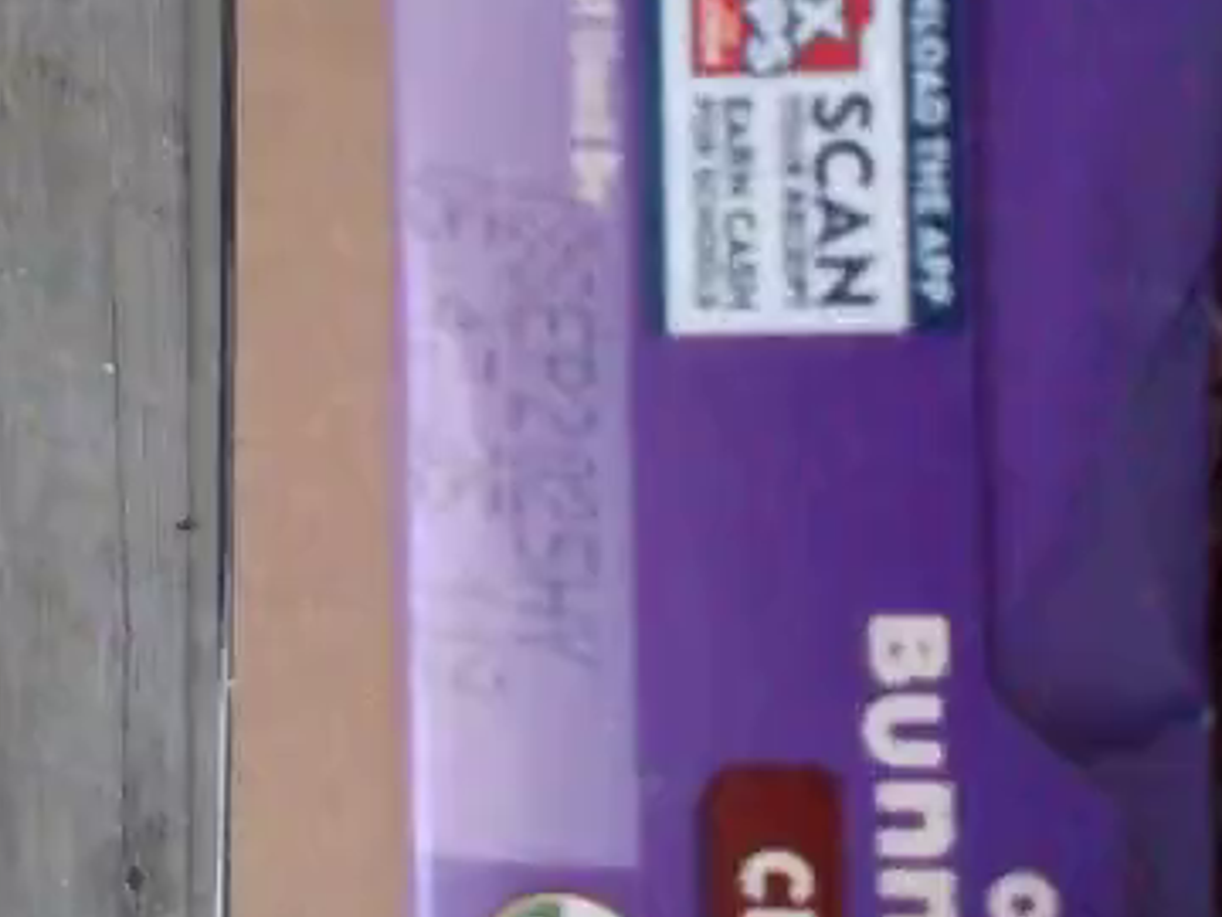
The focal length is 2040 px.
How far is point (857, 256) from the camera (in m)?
0.106
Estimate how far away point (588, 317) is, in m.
0.108
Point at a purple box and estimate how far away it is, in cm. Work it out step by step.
Position in the image: (809, 103)
Opposite edges: (402, 417), (1206, 417)
Apparent size = 1206 - 402 = 804 px
True size ≈ 4.2 cm
Depth = focal length * true size / apparent size = 2040 * 4.2 / 804 = 10.7 cm
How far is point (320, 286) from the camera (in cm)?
31.2
